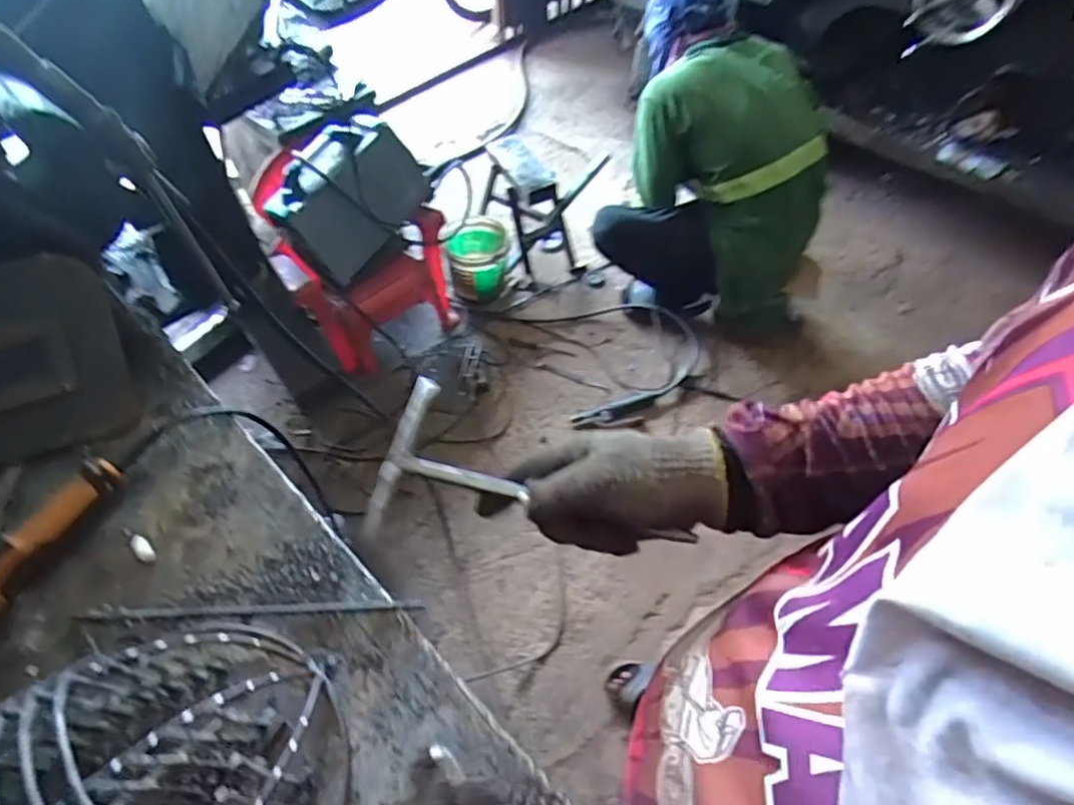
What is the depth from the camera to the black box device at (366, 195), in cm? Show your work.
Opposite edges: (298, 250), (409, 150)
Physical span parallel to the image plane ≈ 37.1 cm
Span in the image = √((409 − 298)² + (250 − 150)²) = 149 px
Focal length ≈ 620 px
Distance from the camera = focal length × physical span ÷ span in the image = 620 × 37.1 ÷ 149 = 154.4 cm
